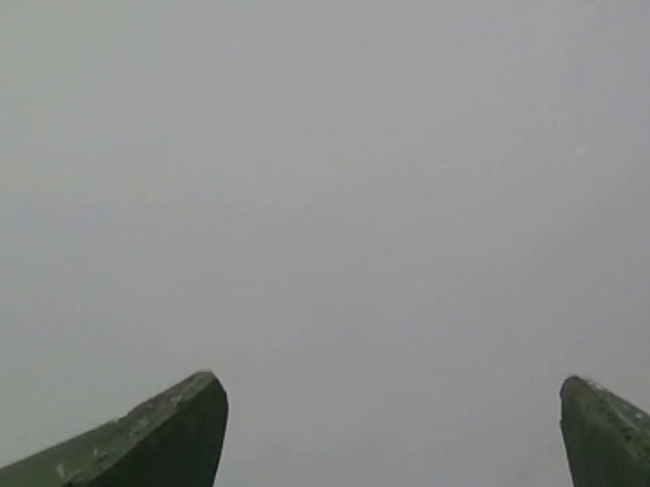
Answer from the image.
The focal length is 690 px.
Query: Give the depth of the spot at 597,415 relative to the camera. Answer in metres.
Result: Maybe 0.117 m.
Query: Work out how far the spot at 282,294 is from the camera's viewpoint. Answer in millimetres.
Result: Around 400 mm.
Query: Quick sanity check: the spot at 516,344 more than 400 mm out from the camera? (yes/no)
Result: Yes
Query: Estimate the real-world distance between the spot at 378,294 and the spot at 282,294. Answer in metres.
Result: Around 0.062 m.
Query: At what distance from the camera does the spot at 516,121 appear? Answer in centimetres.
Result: I'd estimate 49.3 cm.
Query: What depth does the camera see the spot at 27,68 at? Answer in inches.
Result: Maybe 13.4 in.
